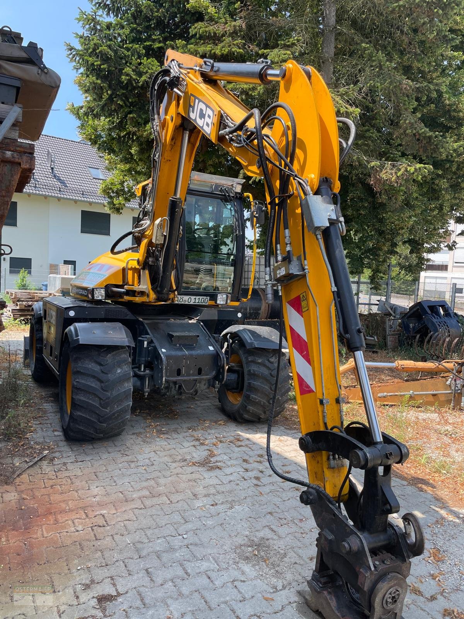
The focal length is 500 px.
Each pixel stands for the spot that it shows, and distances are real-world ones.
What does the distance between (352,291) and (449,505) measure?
8.27 feet

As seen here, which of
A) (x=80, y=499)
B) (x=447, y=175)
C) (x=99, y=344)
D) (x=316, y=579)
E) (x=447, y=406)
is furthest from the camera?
(x=447, y=175)

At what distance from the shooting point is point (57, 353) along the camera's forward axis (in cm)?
571

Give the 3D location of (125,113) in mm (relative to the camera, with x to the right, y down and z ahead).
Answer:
(-2241, -4113, 10492)

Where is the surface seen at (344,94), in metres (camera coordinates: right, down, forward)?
(2.13, -4.06, 9.41)

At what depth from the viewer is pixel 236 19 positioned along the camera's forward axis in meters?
10.2

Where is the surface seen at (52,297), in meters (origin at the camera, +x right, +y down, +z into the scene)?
(-2.49, -0.16, 6.91)

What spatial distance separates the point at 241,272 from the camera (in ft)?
19.7

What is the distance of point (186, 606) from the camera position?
2734 millimetres

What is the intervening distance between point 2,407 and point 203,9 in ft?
27.9

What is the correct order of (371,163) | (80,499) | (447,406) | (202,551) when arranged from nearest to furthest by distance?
(202,551)
(80,499)
(447,406)
(371,163)

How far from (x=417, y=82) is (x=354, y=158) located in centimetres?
253

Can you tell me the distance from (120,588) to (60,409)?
2826mm

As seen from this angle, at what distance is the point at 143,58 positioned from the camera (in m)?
10.0

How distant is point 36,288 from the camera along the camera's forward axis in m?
21.2

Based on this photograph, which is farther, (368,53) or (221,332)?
(368,53)

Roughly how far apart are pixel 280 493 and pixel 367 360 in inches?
268

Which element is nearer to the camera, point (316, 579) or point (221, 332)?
point (316, 579)

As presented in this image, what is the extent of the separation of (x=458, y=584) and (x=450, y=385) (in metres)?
3.75

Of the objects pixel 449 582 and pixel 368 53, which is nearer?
pixel 449 582

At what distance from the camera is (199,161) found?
11.0 m

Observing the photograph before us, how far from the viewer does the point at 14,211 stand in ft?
72.4

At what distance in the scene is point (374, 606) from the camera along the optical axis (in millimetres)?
2240
